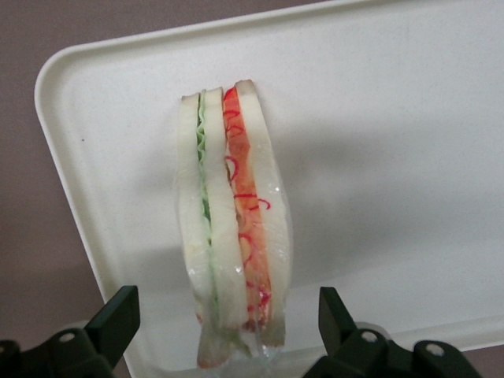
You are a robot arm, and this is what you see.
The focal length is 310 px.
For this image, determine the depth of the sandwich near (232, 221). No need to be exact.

Its depth is about 14 cm.

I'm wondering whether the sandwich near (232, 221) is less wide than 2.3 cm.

no

